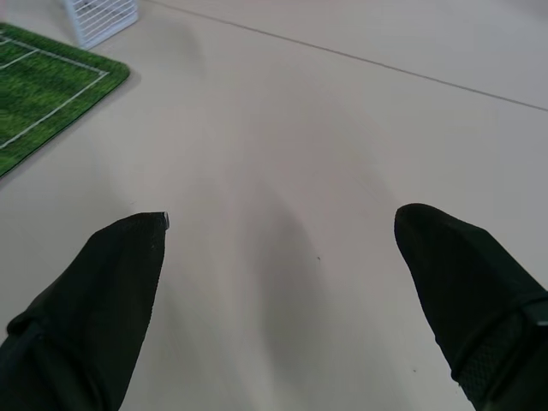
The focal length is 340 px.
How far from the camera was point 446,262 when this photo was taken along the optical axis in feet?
0.250

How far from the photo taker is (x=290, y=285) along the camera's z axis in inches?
5.48

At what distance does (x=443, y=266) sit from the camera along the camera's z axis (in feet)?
0.254

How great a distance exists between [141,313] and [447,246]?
0.072 metres

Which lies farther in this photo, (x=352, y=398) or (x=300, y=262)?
(x=300, y=262)

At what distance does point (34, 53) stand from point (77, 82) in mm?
39

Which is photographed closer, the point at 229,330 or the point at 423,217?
the point at 423,217

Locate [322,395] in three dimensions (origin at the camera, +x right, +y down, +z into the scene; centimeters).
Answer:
(1.8, 6.4, 11.3)

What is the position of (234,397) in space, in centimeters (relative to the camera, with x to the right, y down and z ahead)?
(-1.2, 6.3, 11.0)

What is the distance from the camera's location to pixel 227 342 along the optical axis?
4.80 inches

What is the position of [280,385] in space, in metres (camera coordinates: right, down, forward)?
(0.004, 0.062, 0.115)

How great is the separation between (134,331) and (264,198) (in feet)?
0.342

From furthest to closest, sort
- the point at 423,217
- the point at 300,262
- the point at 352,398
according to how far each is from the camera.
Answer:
1. the point at 300,262
2. the point at 352,398
3. the point at 423,217

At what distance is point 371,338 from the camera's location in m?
0.123

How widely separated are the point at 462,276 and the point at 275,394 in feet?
0.247

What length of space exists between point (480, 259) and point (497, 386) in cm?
2.3

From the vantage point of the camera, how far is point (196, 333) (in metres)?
0.122

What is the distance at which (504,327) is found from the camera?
6.0 centimetres

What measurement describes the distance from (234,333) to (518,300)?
93 millimetres

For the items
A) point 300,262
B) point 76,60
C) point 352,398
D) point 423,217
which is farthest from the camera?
point 76,60

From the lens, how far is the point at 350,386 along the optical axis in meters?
0.114

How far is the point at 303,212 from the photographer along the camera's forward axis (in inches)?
6.48
